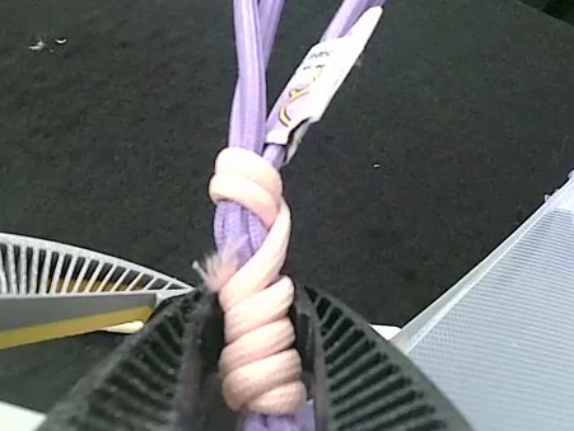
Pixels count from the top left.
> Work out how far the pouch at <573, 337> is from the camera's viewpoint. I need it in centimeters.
25.6
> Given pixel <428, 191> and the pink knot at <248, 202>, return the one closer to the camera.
pink knot at <248, 202>
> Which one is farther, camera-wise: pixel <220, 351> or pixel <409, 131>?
pixel <409, 131>
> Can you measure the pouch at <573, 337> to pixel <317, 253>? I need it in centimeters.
12.1
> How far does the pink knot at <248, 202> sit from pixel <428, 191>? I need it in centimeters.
20.2
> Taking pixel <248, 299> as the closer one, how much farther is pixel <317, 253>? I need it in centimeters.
15.8
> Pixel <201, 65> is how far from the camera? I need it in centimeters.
36.5
